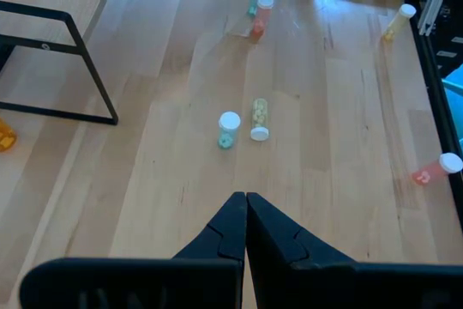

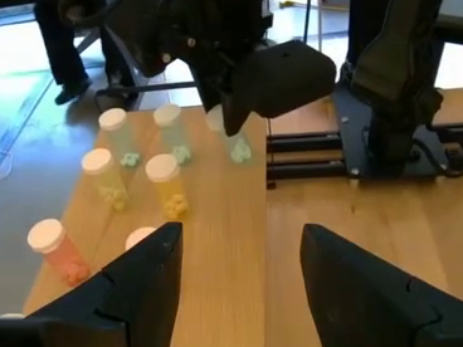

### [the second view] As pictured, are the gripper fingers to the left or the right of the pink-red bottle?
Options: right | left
right

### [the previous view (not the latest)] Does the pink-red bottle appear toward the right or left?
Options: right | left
right

